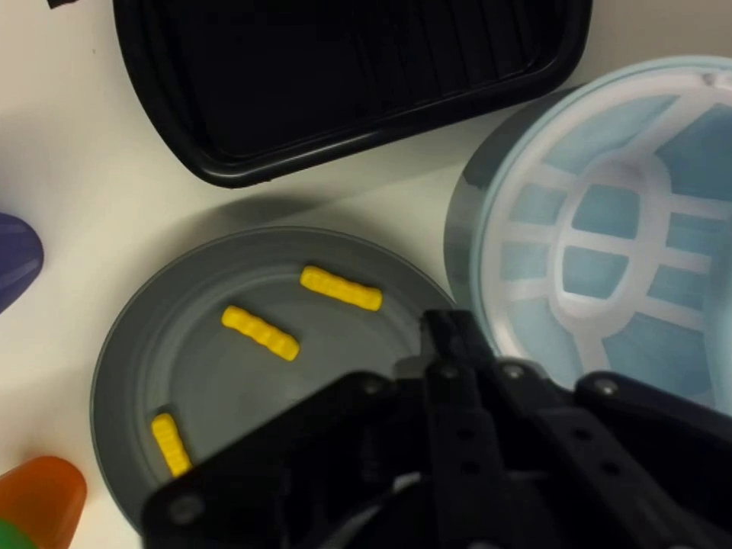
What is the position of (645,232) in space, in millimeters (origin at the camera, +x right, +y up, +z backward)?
(101, 15, -207)

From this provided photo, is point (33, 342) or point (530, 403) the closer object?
point (530, 403)

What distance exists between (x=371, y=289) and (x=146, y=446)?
0.619ft

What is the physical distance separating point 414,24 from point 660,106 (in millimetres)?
192

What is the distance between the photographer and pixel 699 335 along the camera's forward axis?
0.180m

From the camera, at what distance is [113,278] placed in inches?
14.20

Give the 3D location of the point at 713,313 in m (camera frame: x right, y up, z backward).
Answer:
(0.099, -0.011, -0.164)

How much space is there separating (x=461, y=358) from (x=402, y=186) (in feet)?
0.743

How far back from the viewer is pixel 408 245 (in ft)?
1.182

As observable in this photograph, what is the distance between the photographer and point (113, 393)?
0.356m

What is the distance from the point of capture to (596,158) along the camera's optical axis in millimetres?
187

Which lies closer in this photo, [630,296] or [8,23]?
[630,296]

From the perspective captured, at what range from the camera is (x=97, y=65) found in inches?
13.04

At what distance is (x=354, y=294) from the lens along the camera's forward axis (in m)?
0.350

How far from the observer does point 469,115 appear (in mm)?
322

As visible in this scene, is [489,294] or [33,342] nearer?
[489,294]

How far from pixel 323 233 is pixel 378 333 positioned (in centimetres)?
8.2

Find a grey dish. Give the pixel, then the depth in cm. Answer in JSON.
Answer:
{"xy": [233, 389], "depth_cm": 37.6}
